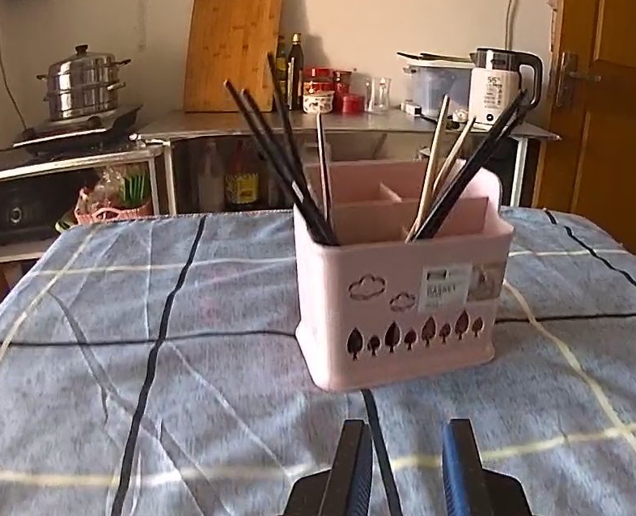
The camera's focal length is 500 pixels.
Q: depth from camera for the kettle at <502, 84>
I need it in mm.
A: Close to 1273 millimetres.
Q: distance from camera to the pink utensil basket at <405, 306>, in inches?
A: Maybe 13.4 inches.
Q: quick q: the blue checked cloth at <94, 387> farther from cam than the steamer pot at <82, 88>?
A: No.
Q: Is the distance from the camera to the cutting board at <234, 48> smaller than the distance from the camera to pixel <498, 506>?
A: No.
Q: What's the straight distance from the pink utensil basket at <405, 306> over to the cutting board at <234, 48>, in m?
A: Best guess: 1.486 metres.
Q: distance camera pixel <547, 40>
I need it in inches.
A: Its depth is about 64.8 inches.
